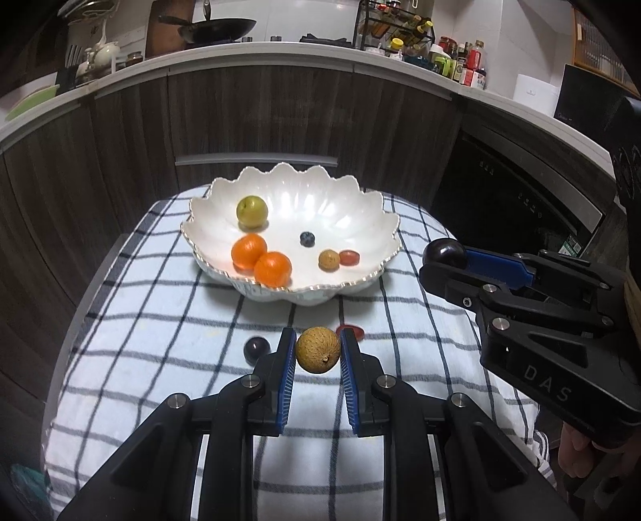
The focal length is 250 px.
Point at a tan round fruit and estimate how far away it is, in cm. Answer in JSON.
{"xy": [317, 350], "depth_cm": 10.5}
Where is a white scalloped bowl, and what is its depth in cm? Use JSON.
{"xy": [208, 209], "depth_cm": 32.1}
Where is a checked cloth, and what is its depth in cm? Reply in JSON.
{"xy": [160, 361], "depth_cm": 20.5}
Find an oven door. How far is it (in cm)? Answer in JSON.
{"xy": [521, 200], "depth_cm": 43.5}
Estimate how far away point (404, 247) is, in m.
0.38
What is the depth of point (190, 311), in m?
0.25
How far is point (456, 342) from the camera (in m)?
0.26
